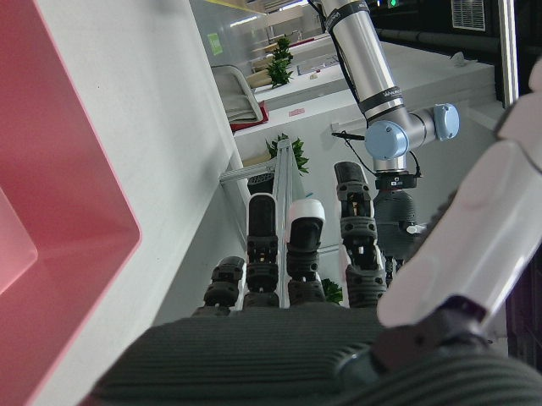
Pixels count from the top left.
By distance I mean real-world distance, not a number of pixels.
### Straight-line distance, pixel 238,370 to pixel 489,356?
It comes to 4.8 cm.

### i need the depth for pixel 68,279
Roughly 34.6 cm.

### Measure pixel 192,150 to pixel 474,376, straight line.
About 92.3 cm.

